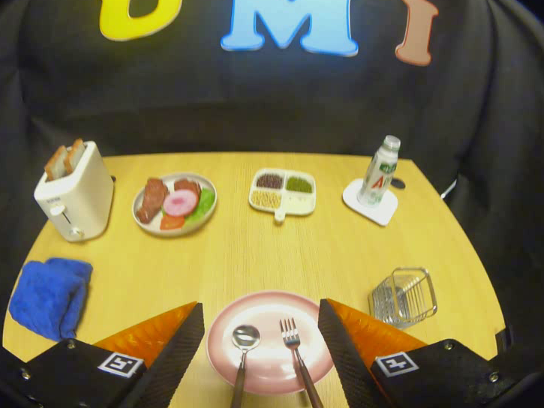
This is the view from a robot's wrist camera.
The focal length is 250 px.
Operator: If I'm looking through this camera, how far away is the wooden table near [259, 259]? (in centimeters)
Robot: 44.2
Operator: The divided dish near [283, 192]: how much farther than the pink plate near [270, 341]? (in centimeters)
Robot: 28.4
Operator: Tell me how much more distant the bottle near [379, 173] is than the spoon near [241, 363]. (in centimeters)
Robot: 25.7
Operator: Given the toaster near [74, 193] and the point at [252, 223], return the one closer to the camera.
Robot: toaster near [74, 193]
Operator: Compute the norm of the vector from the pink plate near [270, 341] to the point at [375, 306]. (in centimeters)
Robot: 18.3
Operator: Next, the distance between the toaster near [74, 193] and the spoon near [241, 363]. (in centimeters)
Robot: 42.9
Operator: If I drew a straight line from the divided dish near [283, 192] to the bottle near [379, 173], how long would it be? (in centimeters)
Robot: 23.4
